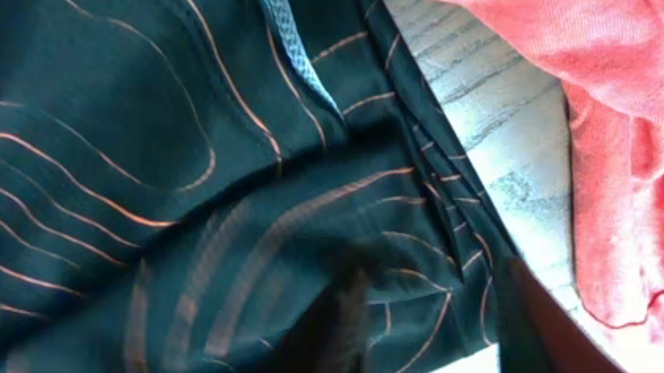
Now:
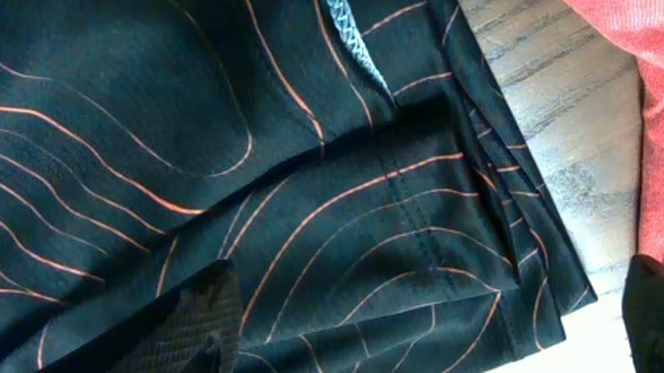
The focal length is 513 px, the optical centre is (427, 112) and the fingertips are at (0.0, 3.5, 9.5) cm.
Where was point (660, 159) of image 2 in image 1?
[585, 166]
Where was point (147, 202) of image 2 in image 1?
[116, 216]
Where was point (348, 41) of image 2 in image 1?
[299, 68]
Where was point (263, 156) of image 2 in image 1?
[225, 171]
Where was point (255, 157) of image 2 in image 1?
[217, 172]
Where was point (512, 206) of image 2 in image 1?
[455, 212]
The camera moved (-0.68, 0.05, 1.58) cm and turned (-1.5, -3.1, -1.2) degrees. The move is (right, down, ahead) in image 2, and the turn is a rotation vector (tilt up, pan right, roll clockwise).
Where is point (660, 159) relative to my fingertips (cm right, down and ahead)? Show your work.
In image 1: (585, 166)
Lens distortion: small
With the camera's turn undone = (585, 166) rotated by (1.5, 3.1, 1.2) degrees = (614, 157)
Parallax in x = 614 - 660 = -46 px
Pixels from centre = 614 - 427 = 187 px
Depth = (focal length * move right - pixels from centre * move ahead) / parallax = (513 * (-0.68) - 187 * 1.58) / (-46) = (-348.84 - 295.46) / (-46) = -644.3 / (-46) = 14.0 cm
Right of the camera = (x - centre x) * depth / focal length = (660 - 427) * 14.0 / 513 = 6.4 cm
Down from the camera = (y - centre y) * depth / focal length = (159 - 112) * 14.0 / 513 = 1.3 cm
Offset = (right, down, depth) - fingertips = (6.4, 1.3, 14.0) - (0.0, 3.5, 9.5) = (6.4, -2.2, 4.5) cm
Would closing now pinch that exact spot? no
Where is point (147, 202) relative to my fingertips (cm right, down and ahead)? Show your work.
In image 1: (116, 216)
Lens distortion: small
With the camera's turn undone = (116, 216) rotated by (1.5, 3.1, 1.2) degrees = (152, 193)
Parallax in y = 193 - 202 = -9 px, too small to triangulate
Depth by eye: about 13.5 cm
Right of the camera = (x - centre x) * depth / focal length = (147 - 427) * 13.5 / 513 = -7.4 cm
Down from the camera = (y - centre y) * depth / focal length = (202 - 112) * 13.5 / 513 = 2.4 cm
Offset = (right, down, depth) - fingertips = (-7.4, 2.4, 13.5) - (0.0, 3.5, 9.5) = (-7.4, -1.1, 4.0) cm
Would closing now pinch that exact spot? no
